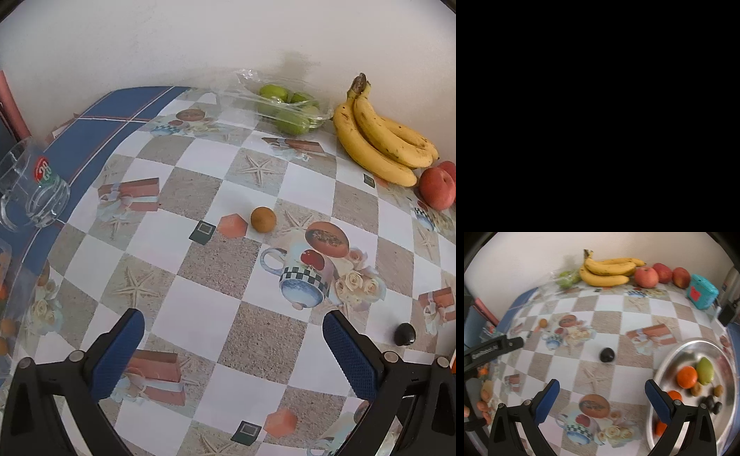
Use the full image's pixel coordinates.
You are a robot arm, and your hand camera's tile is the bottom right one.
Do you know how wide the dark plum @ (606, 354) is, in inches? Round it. Around 1 inch, I'd say.
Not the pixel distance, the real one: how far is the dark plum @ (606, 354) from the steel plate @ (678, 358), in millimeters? Around 124 millimeters, point to point.
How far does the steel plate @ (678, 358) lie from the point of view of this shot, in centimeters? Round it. Roughly 14 centimeters from the viewpoint.
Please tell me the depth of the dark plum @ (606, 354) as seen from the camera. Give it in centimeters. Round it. 17 centimeters from the camera.
